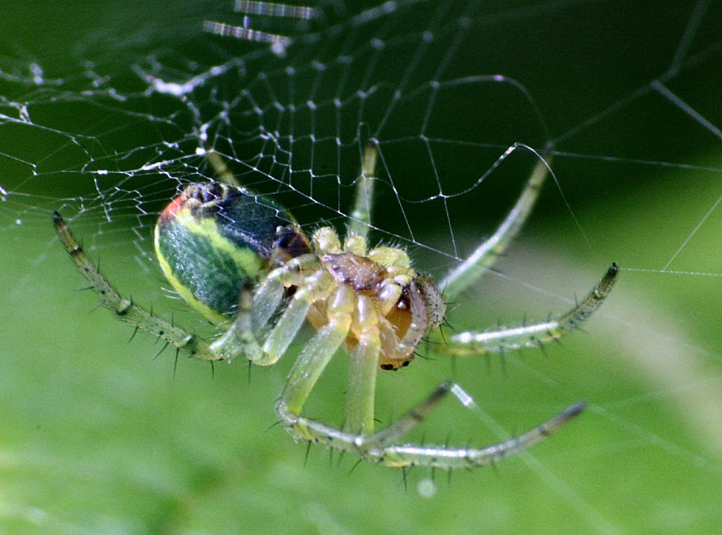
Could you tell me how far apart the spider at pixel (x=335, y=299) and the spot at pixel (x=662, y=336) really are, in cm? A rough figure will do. Just about 1 cm.
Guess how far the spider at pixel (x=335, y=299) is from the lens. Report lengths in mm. Somewhere near 22 mm.
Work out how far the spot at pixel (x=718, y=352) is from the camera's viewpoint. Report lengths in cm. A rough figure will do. It's about 2 cm away.
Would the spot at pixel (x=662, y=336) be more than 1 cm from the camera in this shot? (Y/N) Y
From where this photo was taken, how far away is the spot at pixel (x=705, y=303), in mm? Its depth is about 24 mm.
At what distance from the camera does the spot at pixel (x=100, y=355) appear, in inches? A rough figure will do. The spot at pixel (x=100, y=355) sits about 1 in away.
